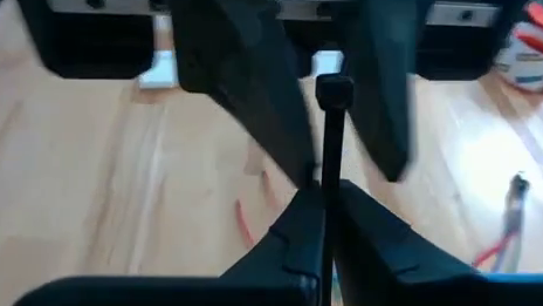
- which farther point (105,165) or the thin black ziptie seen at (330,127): point (105,165)
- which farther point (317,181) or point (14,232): point (14,232)
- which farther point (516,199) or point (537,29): point (537,29)
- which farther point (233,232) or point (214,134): point (214,134)
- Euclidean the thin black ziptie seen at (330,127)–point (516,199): 13.4 in
